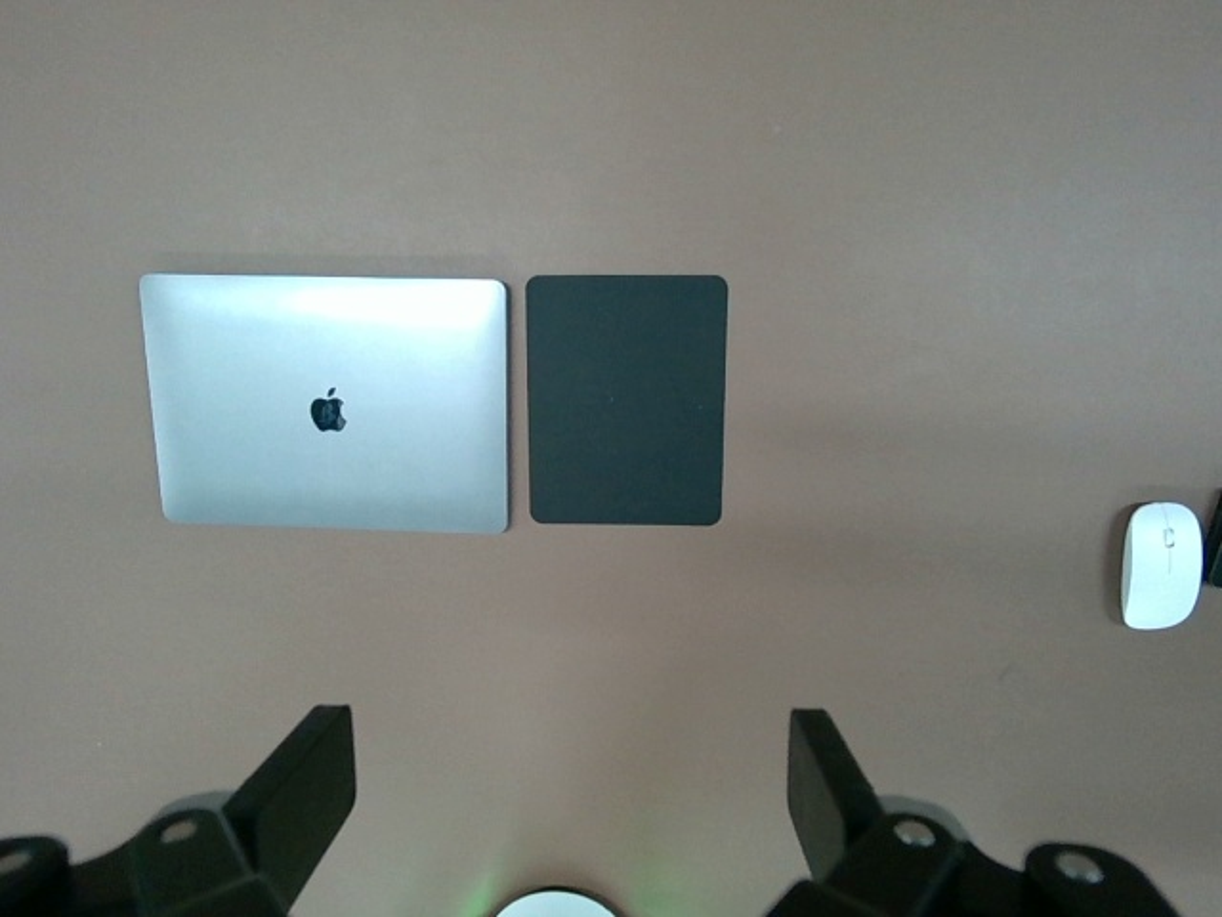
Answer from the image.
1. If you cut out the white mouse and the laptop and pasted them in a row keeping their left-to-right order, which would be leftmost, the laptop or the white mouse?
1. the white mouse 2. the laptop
2
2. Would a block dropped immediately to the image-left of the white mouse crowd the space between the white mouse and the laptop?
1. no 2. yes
2
